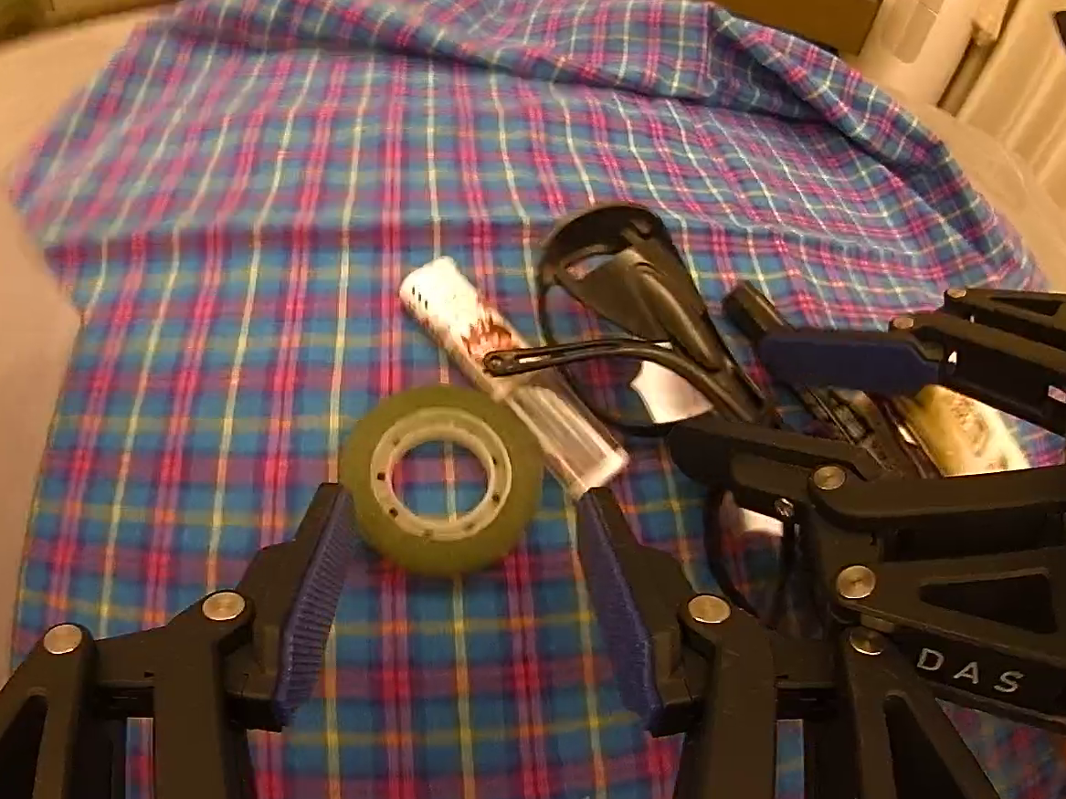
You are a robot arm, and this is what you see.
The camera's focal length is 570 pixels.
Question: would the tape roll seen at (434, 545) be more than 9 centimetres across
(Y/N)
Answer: N.

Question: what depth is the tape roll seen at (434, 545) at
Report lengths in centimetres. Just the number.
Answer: 12.2

